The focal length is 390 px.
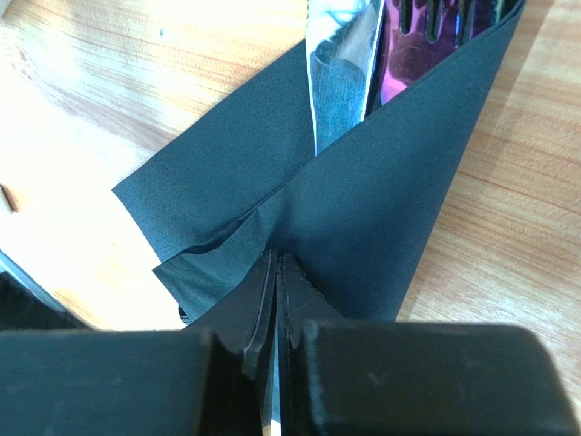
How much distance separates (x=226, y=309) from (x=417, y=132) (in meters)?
0.063

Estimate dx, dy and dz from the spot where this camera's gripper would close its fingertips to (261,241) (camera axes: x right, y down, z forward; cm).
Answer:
(-0.5, -0.8, 0.3)

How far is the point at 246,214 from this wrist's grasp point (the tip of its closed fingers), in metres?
0.022

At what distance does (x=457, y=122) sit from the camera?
9.1 cm

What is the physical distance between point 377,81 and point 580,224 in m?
0.057

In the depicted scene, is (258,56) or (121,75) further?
(121,75)

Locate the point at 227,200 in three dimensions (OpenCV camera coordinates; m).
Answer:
(-0.025, -0.007, 0.156)

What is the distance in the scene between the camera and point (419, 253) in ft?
0.377

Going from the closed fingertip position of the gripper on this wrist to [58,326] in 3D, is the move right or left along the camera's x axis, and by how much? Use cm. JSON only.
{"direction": "left", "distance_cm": 7.4}

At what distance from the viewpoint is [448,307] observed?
119mm

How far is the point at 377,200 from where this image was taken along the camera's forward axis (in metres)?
0.112

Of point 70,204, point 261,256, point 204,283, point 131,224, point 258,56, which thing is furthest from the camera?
point 70,204

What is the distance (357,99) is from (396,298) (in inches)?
2.53

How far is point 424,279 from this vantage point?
0.119m

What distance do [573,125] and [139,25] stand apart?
0.139 metres

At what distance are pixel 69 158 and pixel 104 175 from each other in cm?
3.7

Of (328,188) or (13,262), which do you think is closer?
(328,188)

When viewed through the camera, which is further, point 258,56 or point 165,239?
point 165,239

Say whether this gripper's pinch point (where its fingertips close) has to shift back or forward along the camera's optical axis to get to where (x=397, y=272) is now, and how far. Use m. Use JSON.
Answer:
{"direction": "back", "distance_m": 0.027}

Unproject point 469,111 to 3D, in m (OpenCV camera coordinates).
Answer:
(0.040, -0.024, 0.088)

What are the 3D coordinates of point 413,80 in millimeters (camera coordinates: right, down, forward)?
(29, -32, 93)

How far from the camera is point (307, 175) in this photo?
12.3 centimetres

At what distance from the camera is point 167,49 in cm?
13.9

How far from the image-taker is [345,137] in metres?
0.109

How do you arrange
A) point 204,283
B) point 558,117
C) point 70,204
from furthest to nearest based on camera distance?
1. point 70,204
2. point 204,283
3. point 558,117

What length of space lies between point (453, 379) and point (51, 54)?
0.736ft

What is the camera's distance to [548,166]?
0.087m
